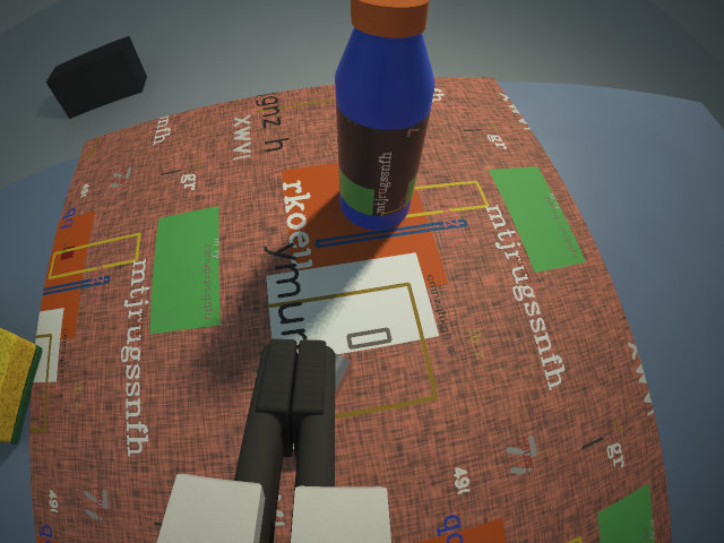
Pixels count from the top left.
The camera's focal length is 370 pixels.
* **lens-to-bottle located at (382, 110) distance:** 14.1 centimetres
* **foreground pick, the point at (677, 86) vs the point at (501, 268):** the point at (501, 268)
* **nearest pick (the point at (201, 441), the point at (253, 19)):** the point at (201, 441)
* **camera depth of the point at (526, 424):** 17.2 centimetres
